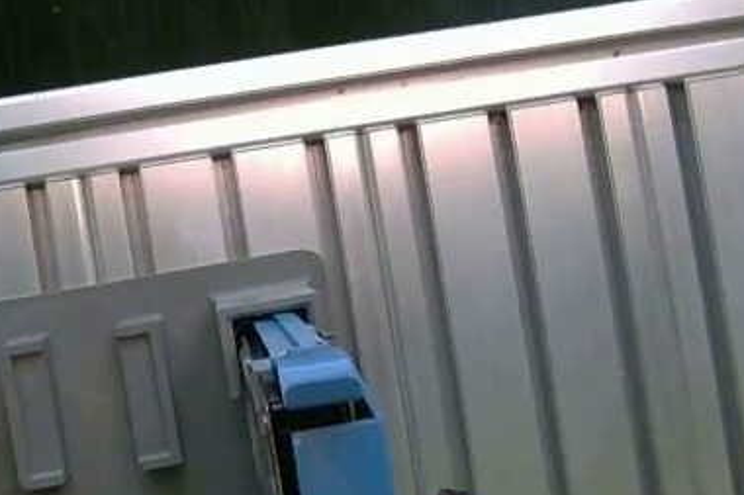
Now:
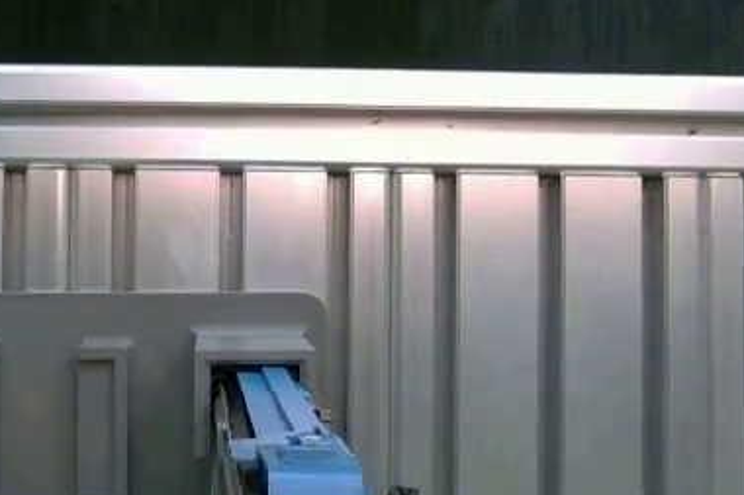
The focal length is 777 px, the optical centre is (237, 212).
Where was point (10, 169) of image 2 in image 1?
[30, 186]
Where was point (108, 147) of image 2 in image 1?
[111, 153]
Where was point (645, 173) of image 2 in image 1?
[579, 96]
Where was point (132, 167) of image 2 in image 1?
[135, 166]
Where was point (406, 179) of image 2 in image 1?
[373, 136]
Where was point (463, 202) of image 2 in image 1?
[425, 148]
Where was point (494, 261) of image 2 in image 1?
[461, 194]
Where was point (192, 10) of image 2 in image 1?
[159, 16]
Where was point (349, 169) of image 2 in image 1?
[322, 136]
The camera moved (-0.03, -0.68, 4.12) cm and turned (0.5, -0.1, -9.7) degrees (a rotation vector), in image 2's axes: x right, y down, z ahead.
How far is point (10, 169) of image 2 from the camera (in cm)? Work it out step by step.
Match in image 1: (30, 186)
Lens distortion: small
Without the rotation = (30, 186) rotated by (-0.5, 0.1, 9.7) degrees = (38, 158)
Shift in x = 38 − 10 = 28 px
Pixels from centre = 38 − 237 = -199 px
Depth = (focal length × move right − pixels from centre × move ahead) / shift = (777 × (-0.03) − (-199) × 4.12) / 28 = (-23.31 − (-819.88)) / 28 = 796.57 / 28 = 28.4 cm
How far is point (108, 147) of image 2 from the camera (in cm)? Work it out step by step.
Match in image 1: (111, 153)
Lens distortion: small
Without the rotation = (111, 153) rotated by (-0.5, 0.1, 9.7) degrees = (124, 140)
Shift in x = 124 − 108 = 16 px
Pixels from centre = 124 − 237 = -113 px
Depth = (focal length × move right − pixels from centre × move ahead) / shift = (777 × (-0.03) − (-113) × 4.12) / 16 = (-23.31 − (-465.56)) / 16 = 442.25 / 16 = 27.6 cm
